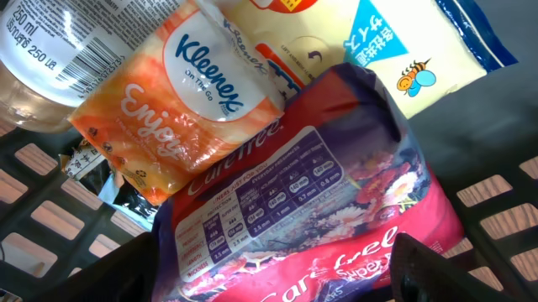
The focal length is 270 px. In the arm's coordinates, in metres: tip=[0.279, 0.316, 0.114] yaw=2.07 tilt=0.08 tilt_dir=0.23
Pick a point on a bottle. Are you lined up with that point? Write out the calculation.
Bottle: pixel (50, 50)
Going straight down, the gripper lands at: (267, 247)
Gap right in the image ≈ -0.087 m
Gap up in the image ≈ 0.057 m
Image right, in the arm's axes = (cos(yaw), sin(yaw)) = (cos(2.07), sin(2.07)) = (-0.479, 0.878)
Image up, in the arm's axes = (-sin(yaw), cos(yaw)) = (-0.878, -0.479)
Move = gap right × image right + gap up × image up = -0.087 × (-0.479, 0.878) + 0.057 × (-0.878, -0.479) = (-0.008, -0.104) m
Target = tip + move = (0.279, 0.316) + (-0.008, -0.104) = (0.271, 0.212) m
Distance to move = √((-0.008)² + (-0.104)²) = 0.104 m
Lined up (within 0.02 m)? 0.104 ≥ 0.02, so no
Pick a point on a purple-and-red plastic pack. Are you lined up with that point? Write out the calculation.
Purple-and-red plastic pack: pixel (311, 209)
Going straight down, the gripper lands at: (267, 247)
Gap right in the image ≈ 0.014 m
Gap up in the image ≈ 0.016 m
Image right, in the arm's axes = (cos(yaw), sin(yaw)) = (cos(2.07), sin(2.07)) = (-0.479, 0.878)
Image up, in the arm's axes = (-sin(yaw), cos(yaw)) = (-0.878, -0.479)
Move = gap right × image right + gap up × image up = 0.014 × (-0.479, 0.878) + 0.016 × (-0.878, -0.479) = (-0.021, 0.005) m
Target = tip + move = (0.279, 0.316) + (-0.021, 0.005) = (0.258, 0.321) m
Distance to move = √((-0.021)² + 0.005²) = 0.022 m
Lined up (within 0.02 m)? 0.022 ≥ 0.02, so no
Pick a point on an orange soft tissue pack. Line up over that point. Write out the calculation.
Orange soft tissue pack: pixel (181, 109)
Going straight down, the gripper lands at: (267, 247)
Gap right in the image ≈ -0.032 m
Gap up in the image ≈ 0.040 m
Image right, in the arm's axes = (cos(yaw), sin(yaw)) = (cos(2.07), sin(2.07)) = (-0.479, 0.878)
Image up, in the arm's axes = (-sin(yaw), cos(yaw)) = (-0.878, -0.479)
Move = gap right × image right + gap up × image up = -0.032 × (-0.479, 0.878) + 0.040 × (-0.878, -0.479) = (-0.020, -0.047) m
Target = tip + move = (0.279, 0.316) + (-0.020, -0.047) = (0.259, 0.269) m
Distance to move = √((-0.020)² + (-0.047)²) = 0.051 m
Lined up to begin with (within 0.02 m)? 0.051 ≥ 0.02, so no
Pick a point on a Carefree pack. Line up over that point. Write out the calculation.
Carefree pack: pixel (293, 201)
Going straight down, the gripper lands at: (267, 247)
Gap right in the image ≈ 0.009 m
Gap up in the image ≈ 0.017 m
Image right, in the arm's axes = (cos(yaw), sin(yaw)) = (cos(2.07), sin(2.07)) = (-0.479, 0.878)
Image up, in the arm's axes = (-sin(yaw), cos(yaw)) = (-0.878, -0.479)
Move = gap right × image right + gap up × image up = 0.009 × (-0.479, 0.878) + 0.017 × (-0.878, -0.479) = (-0.019, 0.000) m
Target = tip + move = (0.279, 0.316) + (-0.019, 0.000) = (0.260, 0.316) m
Distance to move = √((-0.019)² + 0.000²) = 0.019 m
Lined up to begin with (within 0.02 m)? 0.019 < 0.02, so yes
